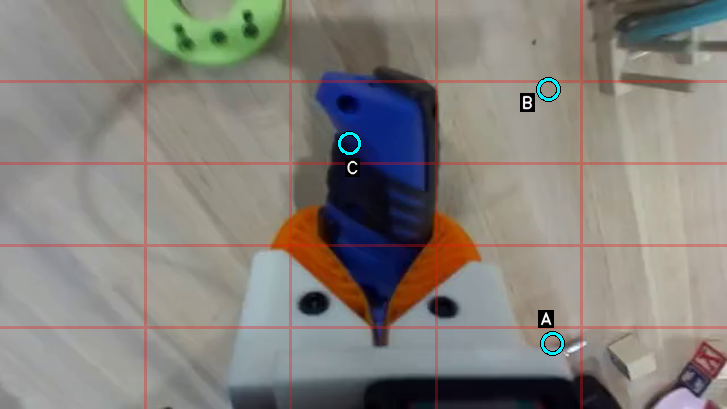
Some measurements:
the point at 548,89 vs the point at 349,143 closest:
point at 349,143
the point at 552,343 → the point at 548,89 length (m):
0.26
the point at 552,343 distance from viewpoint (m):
0.43
